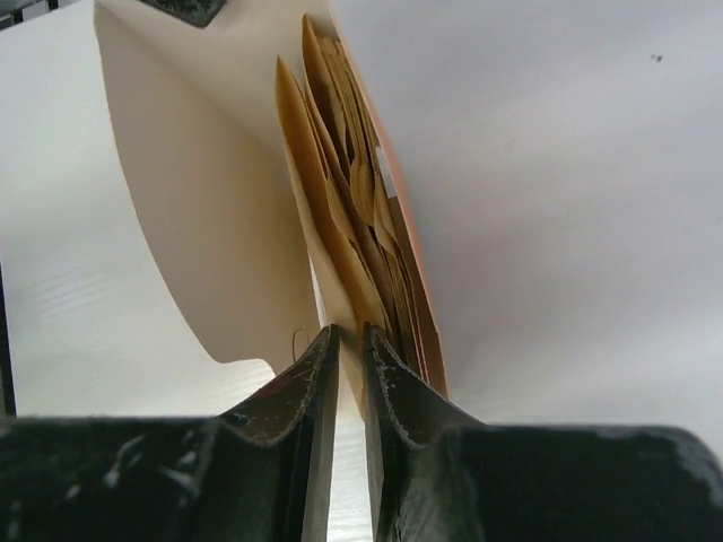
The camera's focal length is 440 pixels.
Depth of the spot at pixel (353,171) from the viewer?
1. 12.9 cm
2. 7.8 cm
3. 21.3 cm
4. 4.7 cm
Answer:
1.
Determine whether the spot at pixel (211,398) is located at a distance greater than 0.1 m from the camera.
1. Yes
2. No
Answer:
1.
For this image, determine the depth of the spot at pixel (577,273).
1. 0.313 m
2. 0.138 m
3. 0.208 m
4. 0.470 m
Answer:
3.
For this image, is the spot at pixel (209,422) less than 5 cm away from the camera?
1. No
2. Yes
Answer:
2.
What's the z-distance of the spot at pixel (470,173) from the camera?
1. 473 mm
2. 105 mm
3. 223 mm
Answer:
3.
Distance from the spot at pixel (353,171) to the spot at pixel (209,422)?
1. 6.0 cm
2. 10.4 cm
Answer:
2.
